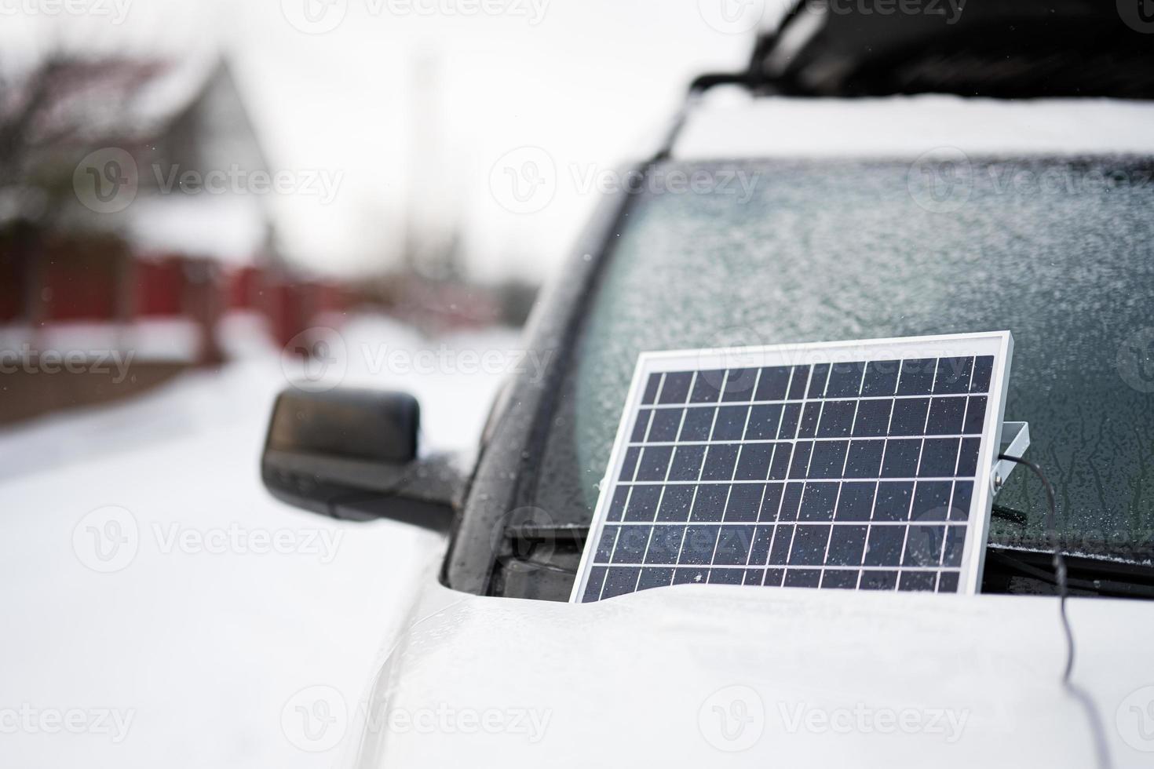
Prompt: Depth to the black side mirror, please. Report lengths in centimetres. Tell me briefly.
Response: The black side mirror is at a depth of 140.5cm.

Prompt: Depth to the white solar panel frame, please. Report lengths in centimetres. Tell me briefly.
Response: The white solar panel frame is at a depth of 119.5cm.

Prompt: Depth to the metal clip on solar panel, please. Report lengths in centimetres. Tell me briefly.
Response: The metal clip on solar panel is at a depth of 115.3cm.

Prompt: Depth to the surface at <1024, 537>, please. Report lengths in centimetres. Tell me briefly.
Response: The surface at <1024, 537> is at a depth of 115.2cm.

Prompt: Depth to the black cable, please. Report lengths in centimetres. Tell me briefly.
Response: The black cable is at a depth of 99.8cm.

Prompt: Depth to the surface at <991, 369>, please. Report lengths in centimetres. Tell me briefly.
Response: The surface at <991, 369> is at a depth of 111.7cm.

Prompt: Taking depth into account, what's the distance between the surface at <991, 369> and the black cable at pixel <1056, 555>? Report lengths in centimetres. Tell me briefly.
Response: Between the surface at <991, 369> and the black cable at pixel <1056, 555>, the distance is 19.4cm.

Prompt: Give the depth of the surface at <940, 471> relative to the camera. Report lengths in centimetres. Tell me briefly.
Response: The estimated depth of the surface at <940, 471> from the camera is 108.6cm.

